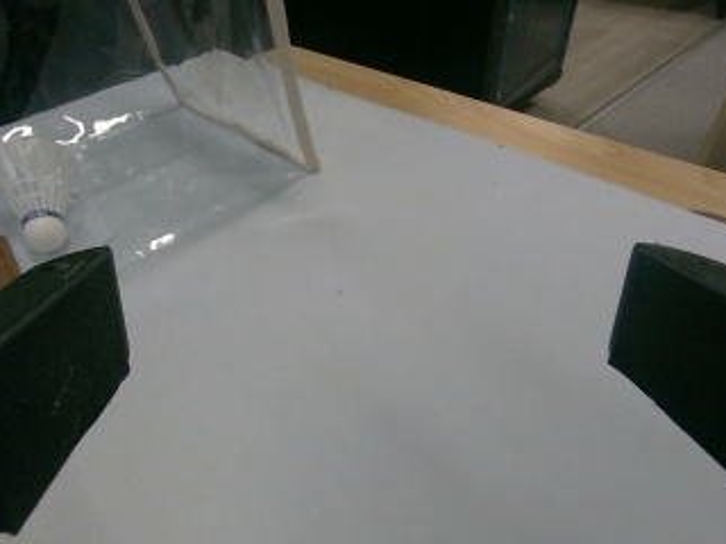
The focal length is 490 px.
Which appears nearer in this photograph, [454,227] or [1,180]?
[454,227]

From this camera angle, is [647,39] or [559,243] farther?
[647,39]

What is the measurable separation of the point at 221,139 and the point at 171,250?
0.153 metres

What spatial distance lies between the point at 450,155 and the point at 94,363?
0.362 metres

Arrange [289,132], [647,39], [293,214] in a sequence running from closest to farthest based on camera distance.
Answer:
[293,214] < [289,132] < [647,39]

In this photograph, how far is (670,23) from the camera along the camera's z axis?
2.645 metres

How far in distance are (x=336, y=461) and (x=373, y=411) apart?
0.097 ft

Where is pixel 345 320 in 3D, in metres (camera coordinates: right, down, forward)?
(-0.010, 0.027, 0.276)

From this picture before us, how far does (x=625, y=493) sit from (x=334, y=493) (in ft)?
0.386

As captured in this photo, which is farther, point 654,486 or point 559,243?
point 559,243

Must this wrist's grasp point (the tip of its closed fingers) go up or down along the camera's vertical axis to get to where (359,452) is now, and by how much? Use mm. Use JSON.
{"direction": "down", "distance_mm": 74}

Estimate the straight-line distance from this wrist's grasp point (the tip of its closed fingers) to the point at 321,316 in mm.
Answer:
170

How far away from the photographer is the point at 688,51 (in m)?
2.383

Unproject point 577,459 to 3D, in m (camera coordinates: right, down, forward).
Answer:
(0.091, 0.080, 0.215)

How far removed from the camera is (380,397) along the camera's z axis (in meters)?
0.240

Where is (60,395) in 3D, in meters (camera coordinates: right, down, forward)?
(-0.043, 0.018, 0.067)

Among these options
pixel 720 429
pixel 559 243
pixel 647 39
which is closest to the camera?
pixel 720 429

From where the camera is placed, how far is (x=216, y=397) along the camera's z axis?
242 mm

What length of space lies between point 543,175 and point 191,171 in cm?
27.8

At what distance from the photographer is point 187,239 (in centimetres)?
33.4

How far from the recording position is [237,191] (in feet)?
1.230

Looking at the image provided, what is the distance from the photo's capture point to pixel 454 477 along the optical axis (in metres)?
0.211

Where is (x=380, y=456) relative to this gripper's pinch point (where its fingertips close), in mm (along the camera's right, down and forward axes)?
(5, 75, 105)

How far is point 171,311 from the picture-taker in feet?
0.936

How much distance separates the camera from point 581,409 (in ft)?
0.763

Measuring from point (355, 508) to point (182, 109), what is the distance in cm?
42.7

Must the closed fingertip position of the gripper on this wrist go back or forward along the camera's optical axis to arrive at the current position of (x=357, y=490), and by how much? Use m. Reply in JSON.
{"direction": "forward", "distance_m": 0.094}
